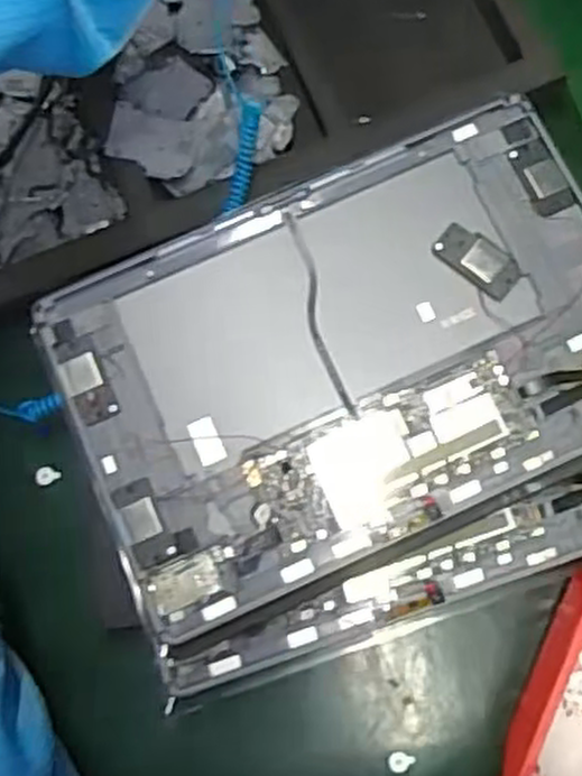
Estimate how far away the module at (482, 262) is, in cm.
39.5
